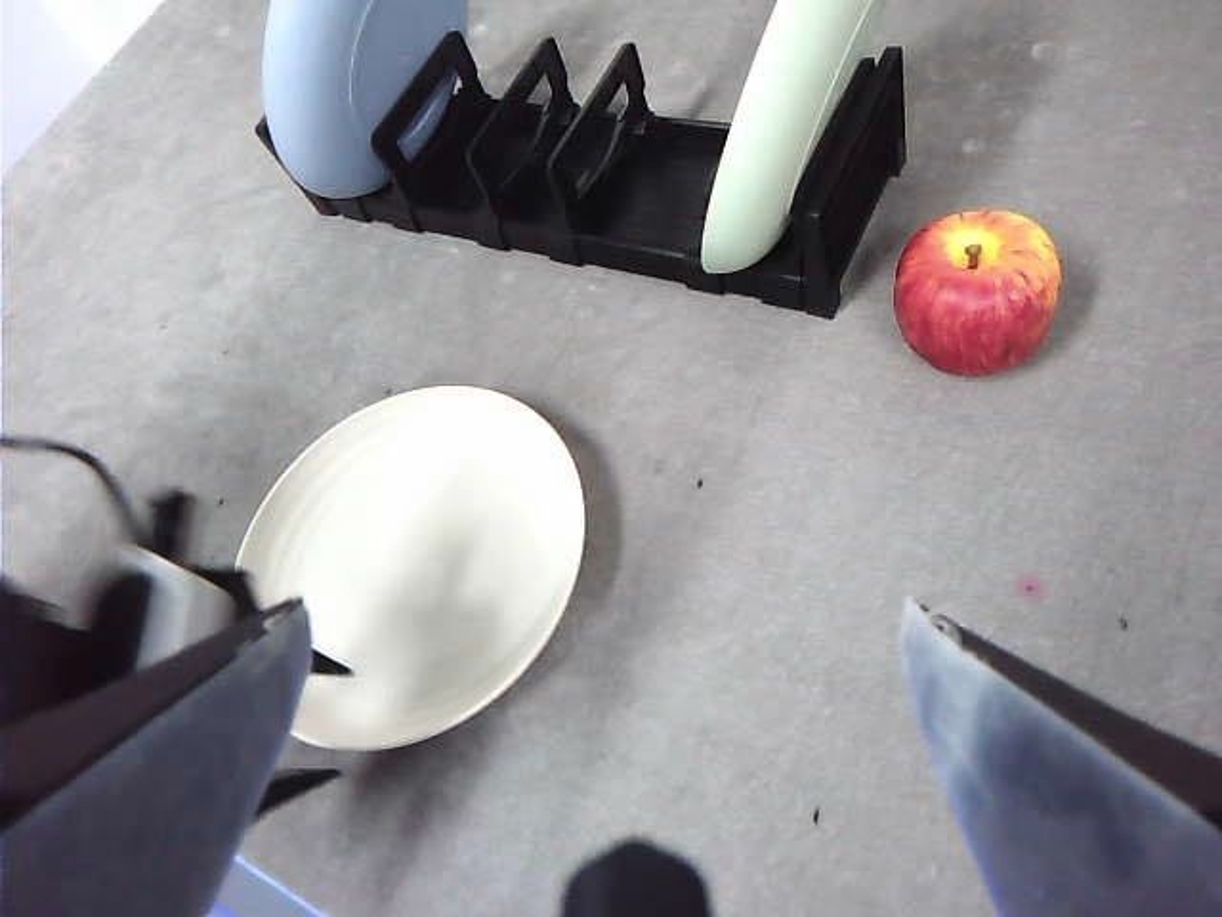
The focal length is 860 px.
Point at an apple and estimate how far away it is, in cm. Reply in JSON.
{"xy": [978, 291], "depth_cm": 37.5}
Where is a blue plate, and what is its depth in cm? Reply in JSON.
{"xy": [354, 86], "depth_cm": 48.9}
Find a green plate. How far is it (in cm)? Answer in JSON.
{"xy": [783, 125], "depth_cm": 34.5}
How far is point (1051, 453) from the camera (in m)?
0.396
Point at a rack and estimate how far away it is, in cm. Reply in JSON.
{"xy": [631, 191], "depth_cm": 54.3}
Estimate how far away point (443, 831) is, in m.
0.394
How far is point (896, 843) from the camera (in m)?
0.340
